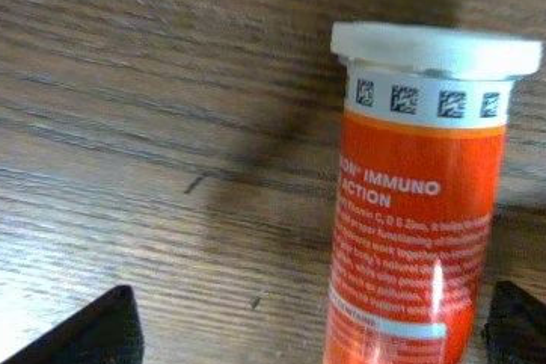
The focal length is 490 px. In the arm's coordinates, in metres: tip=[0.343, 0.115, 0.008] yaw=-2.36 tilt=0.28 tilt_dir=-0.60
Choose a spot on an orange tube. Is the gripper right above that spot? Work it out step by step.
Orange tube: pixel (415, 259)
Where the gripper would land: (314, 309)
Gap right in the picture: about 0.017 m
Gap up in the picture: about 0.017 m
Picture right, in the arm's axes = (cos(yaw), sin(yaw)) = (cos(-2.36), sin(-2.36)) = (-0.710, -0.704)
Picture up, in the arm's axes = (-sin(yaw), cos(yaw)) = (0.704, -0.710)
Move = gap right * picture right + gap up * picture up = 0.017 * (-0.710, -0.704) + 0.017 * (0.704, -0.710) = (0.000, -0.024) m
Target = tip + move = (0.343, 0.115) + (0.000, -0.024) = (0.343, 0.091) m
Distance to move = sqrt(0.000^2 + (-0.024)^2) = 0.024 m
Lined up (within 0.02 m)? 0.024 >= 0.02, so no
